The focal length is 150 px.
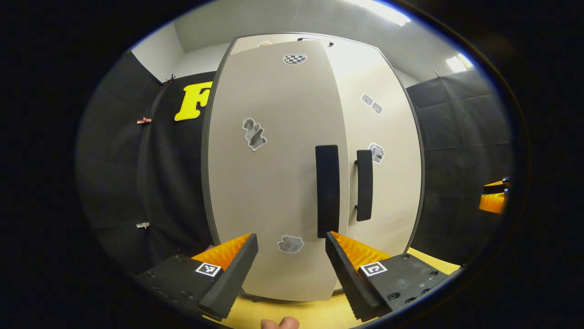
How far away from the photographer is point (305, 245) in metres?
0.21

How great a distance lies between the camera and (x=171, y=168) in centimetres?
64.5

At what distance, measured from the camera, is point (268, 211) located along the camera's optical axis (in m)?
0.23

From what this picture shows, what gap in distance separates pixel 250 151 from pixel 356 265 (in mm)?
226

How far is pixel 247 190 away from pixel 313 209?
11.4 centimetres

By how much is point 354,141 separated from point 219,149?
10.64 inches

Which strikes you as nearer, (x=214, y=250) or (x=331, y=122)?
(x=214, y=250)

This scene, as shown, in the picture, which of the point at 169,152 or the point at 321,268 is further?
the point at 169,152

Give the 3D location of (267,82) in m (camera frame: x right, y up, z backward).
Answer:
(-0.047, 0.185, -0.239)

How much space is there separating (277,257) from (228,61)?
525mm

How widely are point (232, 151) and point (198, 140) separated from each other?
660 millimetres

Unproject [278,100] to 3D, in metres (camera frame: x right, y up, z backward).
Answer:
(-0.023, 0.132, -0.234)

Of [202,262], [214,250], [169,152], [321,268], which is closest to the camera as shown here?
[202,262]

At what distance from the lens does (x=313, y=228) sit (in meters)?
0.21

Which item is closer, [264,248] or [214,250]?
[214,250]

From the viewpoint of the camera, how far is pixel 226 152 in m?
0.24

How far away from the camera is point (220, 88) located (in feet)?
0.84

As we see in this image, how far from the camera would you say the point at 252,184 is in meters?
0.23

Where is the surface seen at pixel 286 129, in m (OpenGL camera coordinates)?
(-0.007, 0.069, -0.229)

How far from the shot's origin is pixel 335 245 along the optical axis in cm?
10.9

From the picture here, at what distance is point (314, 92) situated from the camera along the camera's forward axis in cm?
22.5

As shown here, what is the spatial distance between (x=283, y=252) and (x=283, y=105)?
294 millimetres

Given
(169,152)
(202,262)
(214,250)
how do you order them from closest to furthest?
1. (202,262)
2. (214,250)
3. (169,152)
